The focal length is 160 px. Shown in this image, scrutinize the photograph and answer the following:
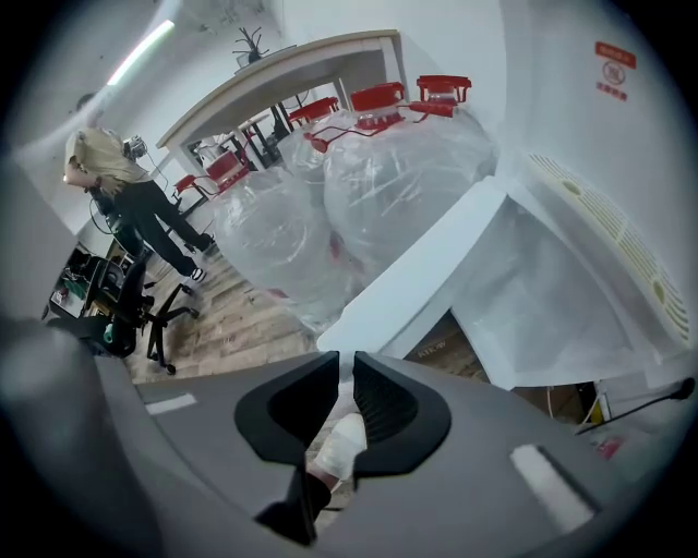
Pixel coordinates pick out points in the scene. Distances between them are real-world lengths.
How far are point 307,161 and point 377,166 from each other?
277 millimetres

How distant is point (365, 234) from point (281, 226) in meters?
0.148

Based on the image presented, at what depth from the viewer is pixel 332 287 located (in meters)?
0.432

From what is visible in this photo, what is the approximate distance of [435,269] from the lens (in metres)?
0.127

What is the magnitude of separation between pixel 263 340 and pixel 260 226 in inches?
20.04

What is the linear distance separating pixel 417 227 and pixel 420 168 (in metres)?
0.089

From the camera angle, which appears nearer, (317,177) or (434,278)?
(434,278)

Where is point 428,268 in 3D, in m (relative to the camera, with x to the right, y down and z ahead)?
(0.065, -0.005, 0.128)

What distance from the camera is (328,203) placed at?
270mm

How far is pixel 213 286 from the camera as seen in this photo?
0.906 metres

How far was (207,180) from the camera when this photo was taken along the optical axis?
9.10 inches

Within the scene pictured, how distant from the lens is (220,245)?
27.6 cm

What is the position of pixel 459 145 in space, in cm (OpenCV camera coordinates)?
(15.2, -17.9, 16.6)

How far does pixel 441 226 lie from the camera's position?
140 mm

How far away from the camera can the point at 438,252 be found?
13.1 cm

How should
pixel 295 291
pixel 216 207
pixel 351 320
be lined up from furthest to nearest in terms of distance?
pixel 295 291 > pixel 216 207 > pixel 351 320

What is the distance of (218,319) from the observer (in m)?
0.725

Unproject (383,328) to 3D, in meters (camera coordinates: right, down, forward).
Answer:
(0.025, 0.040, 0.116)

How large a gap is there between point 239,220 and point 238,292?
0.689 metres

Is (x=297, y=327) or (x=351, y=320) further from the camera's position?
(x=297, y=327)

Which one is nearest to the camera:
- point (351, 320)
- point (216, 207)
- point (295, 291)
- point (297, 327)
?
point (351, 320)

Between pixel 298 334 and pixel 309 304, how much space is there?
0.186 metres

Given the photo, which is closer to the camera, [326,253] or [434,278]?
[434,278]
